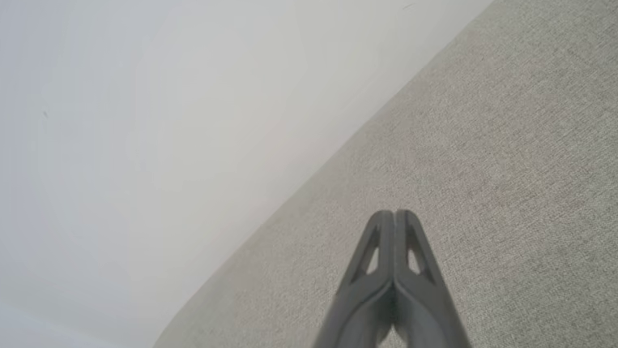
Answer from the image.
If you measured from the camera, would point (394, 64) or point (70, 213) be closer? point (394, 64)
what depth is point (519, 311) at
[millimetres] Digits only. 164
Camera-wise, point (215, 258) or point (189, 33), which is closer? point (189, 33)
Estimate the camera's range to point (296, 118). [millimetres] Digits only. 663
